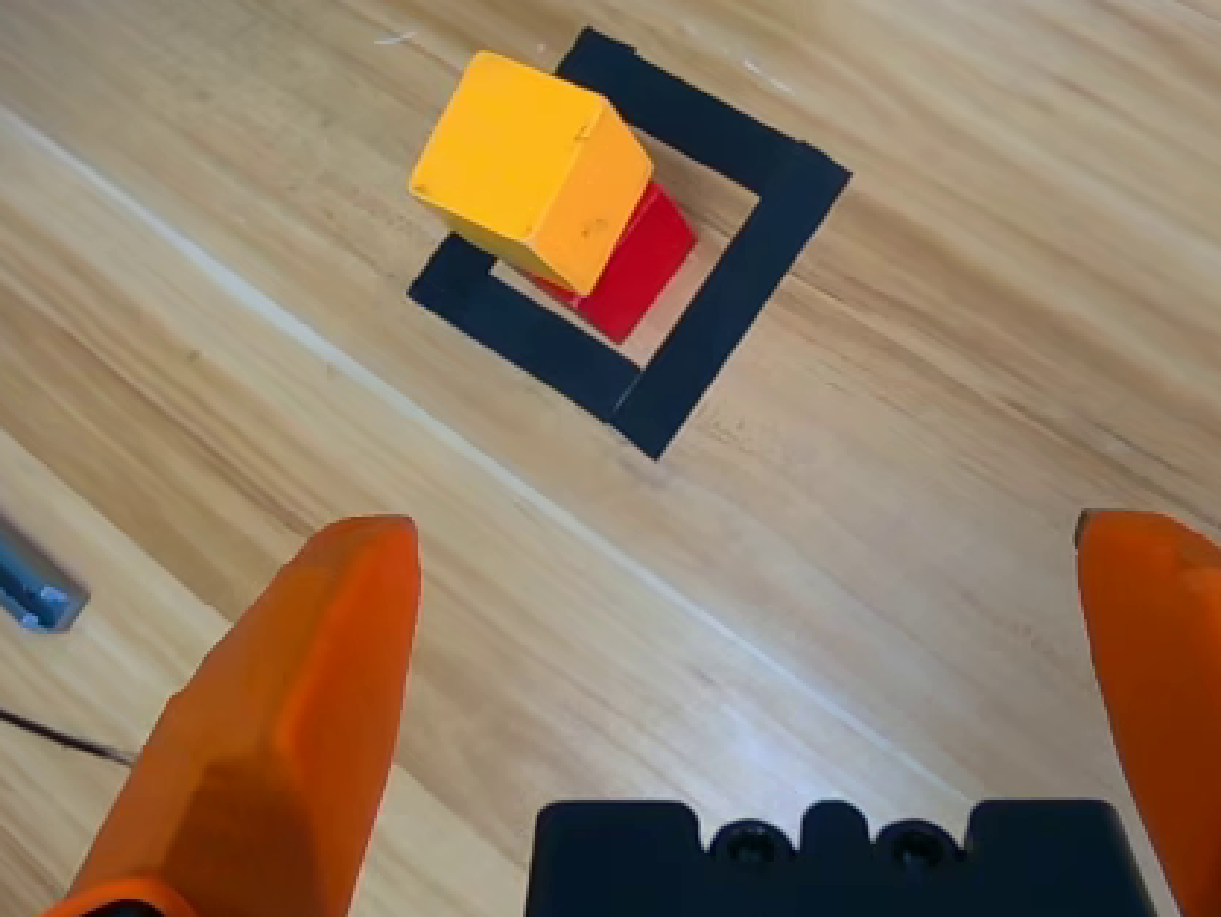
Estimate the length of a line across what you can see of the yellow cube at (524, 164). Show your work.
Actual size ≈ 5.2 cm
Endpoints: (441, 123), (630, 217)
Size in the image = √((630 − 441)² + (217 − 123)²) = 211 px
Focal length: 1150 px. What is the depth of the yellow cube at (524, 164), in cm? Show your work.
Depth = focal length × actual size ÷ size in the image = 1150 × 5.2 ÷ 211 = 28.3 cm
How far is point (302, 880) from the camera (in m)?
0.104
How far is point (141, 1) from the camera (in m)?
0.410
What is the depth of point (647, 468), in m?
0.338
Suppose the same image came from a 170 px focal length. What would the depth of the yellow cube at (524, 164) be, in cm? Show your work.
Depth = focal length × actual size ÷ size in the image = 170 × 5.2 ÷ 211 = 4.2 cm
